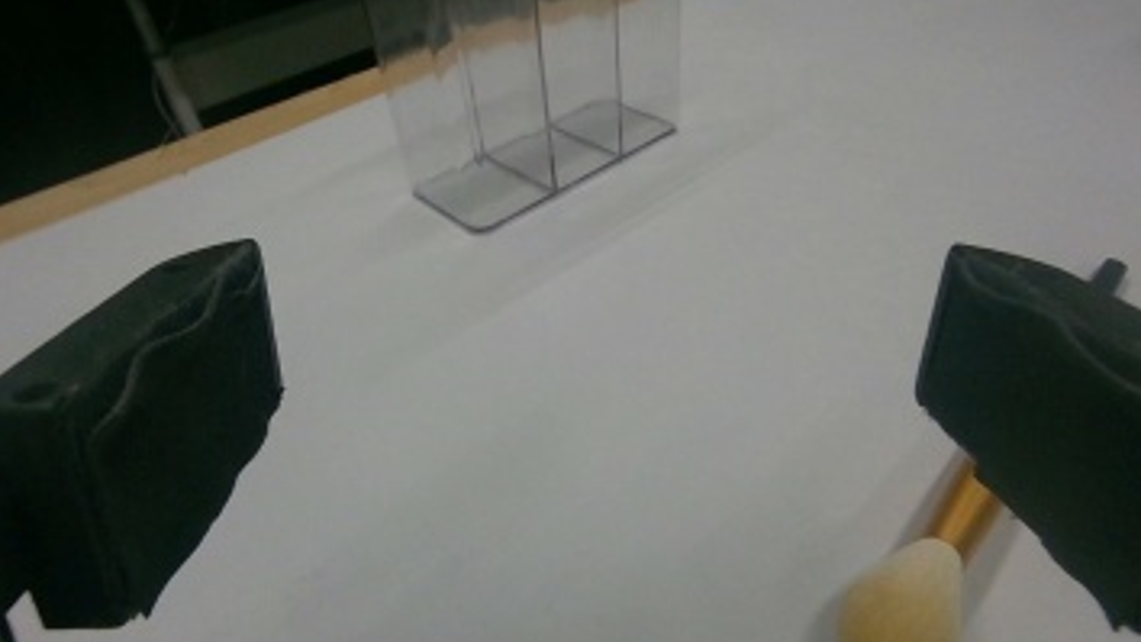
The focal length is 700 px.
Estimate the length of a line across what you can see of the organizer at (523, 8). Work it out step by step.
Real size ~ 13.3 cm
Edges: (392, 103), (677, 24)
Size in the image = sqrt((677 - 392)**2 + (103 - 24)**2) = 296 px
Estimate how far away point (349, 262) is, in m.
0.293
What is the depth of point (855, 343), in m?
0.228
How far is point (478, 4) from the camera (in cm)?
24.9
